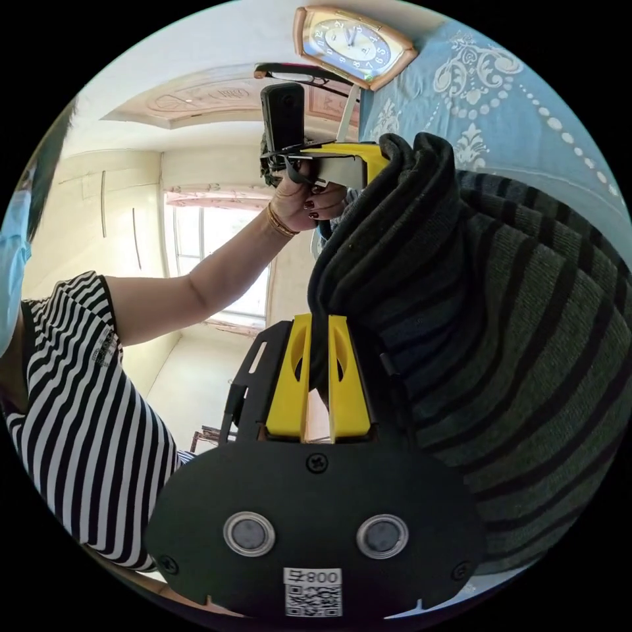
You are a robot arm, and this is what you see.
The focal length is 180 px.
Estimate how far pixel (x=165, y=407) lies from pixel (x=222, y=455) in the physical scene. around 3582 mm
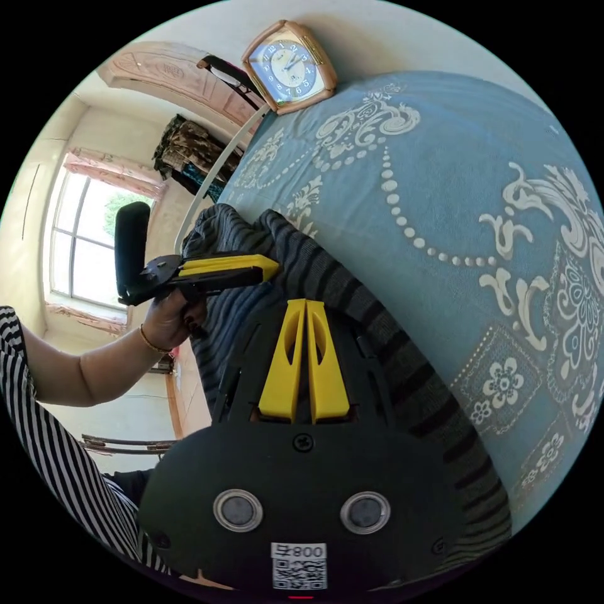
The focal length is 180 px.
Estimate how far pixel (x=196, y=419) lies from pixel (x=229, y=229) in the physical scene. around 2319 mm
